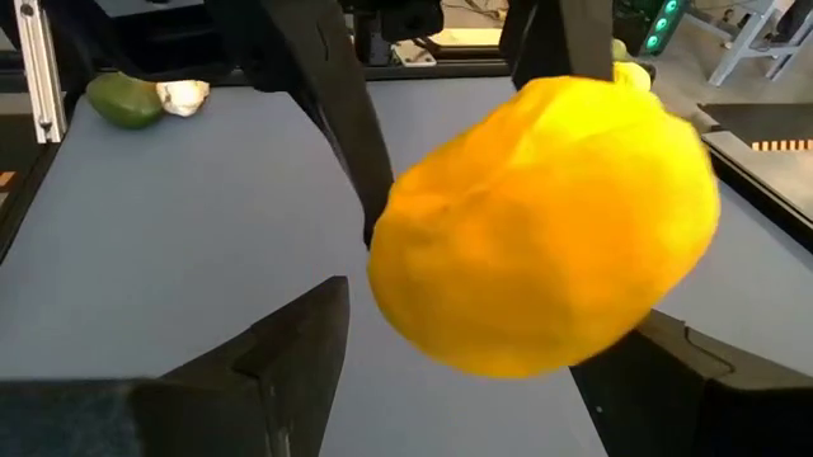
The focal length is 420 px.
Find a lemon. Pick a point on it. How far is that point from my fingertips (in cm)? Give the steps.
Where the fingertips would meet: pixel (446, 299), depth ≈ 10.9 cm
Lemon: pixel (551, 229), depth ≈ 6.2 cm
Forward = object depth − fingertip depth = 6.2 − 10.9 = -4.7 cm
Right of the fingertips ≈ 1.1 cm
Down from the fingertips ≈ -1.9 cm
Total distance = √(forward² + right² + down²) = √((-4.7)² + 1.1² + (-1.9)²) = 5.2 cm
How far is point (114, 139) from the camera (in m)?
0.433
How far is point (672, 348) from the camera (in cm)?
6.7
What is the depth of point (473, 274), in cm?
6.8
